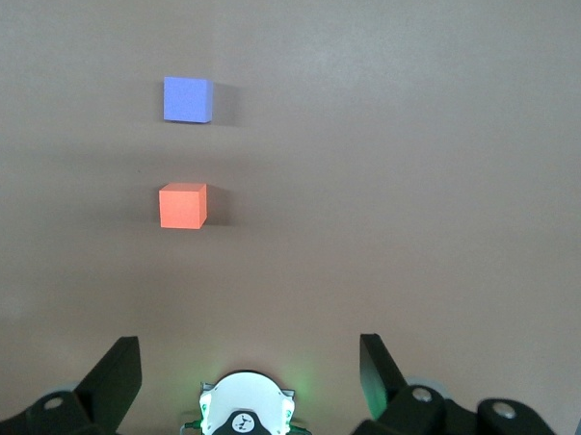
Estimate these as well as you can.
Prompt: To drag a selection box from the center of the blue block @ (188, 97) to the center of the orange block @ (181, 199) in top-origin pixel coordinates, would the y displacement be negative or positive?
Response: positive

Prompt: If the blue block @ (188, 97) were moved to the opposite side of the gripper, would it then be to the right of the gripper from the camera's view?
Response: yes

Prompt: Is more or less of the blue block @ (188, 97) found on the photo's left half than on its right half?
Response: more

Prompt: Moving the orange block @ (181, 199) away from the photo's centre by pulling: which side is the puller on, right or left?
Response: left

